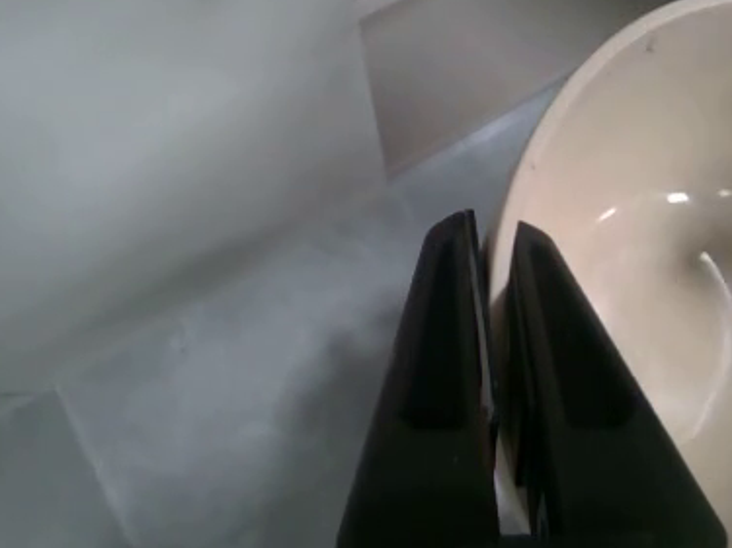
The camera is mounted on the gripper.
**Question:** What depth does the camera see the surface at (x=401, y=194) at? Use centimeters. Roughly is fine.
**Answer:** The surface at (x=401, y=194) sits about 73cm away.

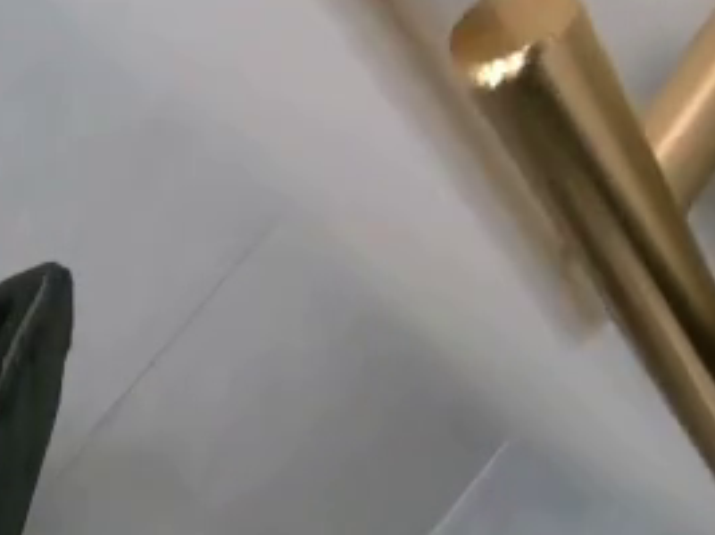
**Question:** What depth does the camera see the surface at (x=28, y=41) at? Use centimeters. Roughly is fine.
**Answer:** The surface at (x=28, y=41) sits about 46cm away.

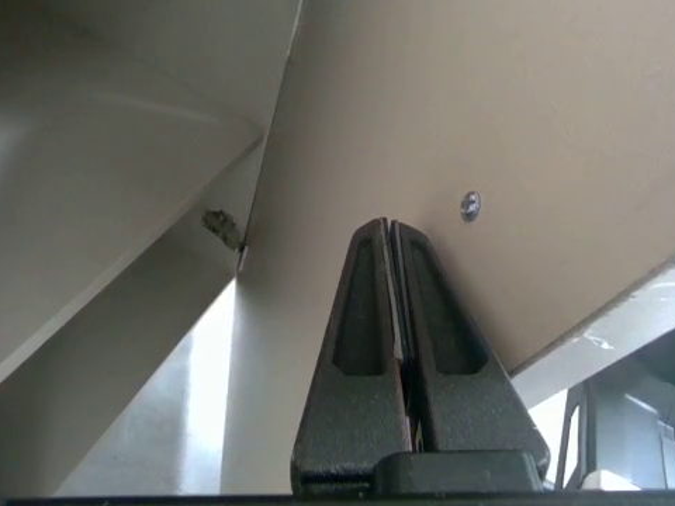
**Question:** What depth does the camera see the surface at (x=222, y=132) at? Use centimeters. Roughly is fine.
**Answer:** The surface at (x=222, y=132) sits about 44cm away.

